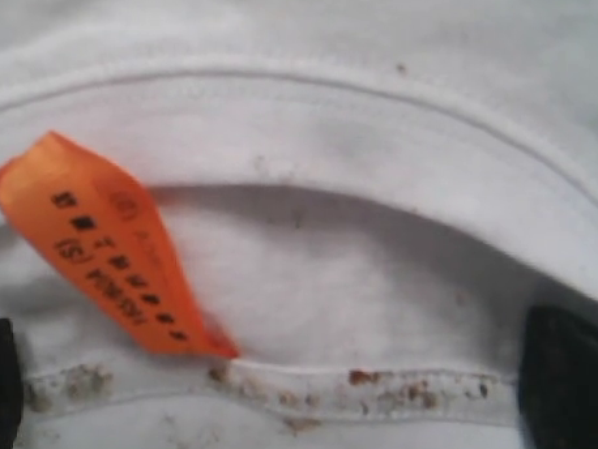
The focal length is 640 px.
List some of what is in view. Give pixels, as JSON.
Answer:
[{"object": "orange tag", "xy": [110, 249]}]

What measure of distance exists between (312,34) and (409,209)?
1.37 inches

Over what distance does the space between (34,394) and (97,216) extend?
50 millimetres

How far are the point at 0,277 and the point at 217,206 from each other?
42 mm

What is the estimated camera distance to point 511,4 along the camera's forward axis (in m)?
0.107

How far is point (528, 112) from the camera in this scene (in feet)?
0.373

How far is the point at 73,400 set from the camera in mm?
133

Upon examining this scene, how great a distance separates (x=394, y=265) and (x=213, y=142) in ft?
0.136

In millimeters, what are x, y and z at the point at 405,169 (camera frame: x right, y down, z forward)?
(19, -10, 114)

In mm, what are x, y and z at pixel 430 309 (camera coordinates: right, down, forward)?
(25, 16, 126)

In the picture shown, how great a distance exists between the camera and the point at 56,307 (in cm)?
12.3

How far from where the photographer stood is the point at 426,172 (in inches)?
4.50

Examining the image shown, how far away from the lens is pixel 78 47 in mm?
107

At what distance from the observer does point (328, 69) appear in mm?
109

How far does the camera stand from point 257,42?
10.7 centimetres
